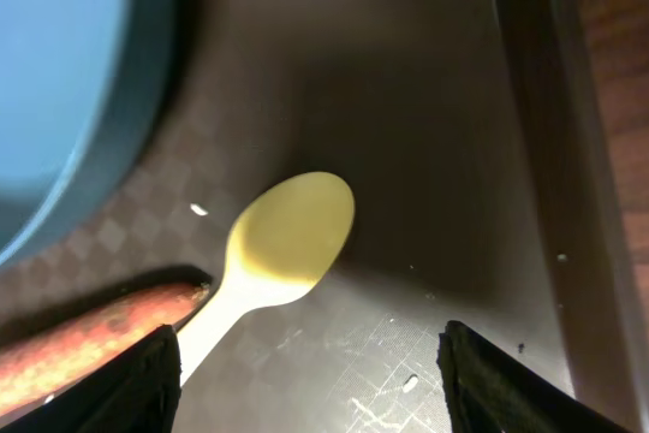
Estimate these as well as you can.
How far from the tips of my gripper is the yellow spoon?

4.7 centimeters

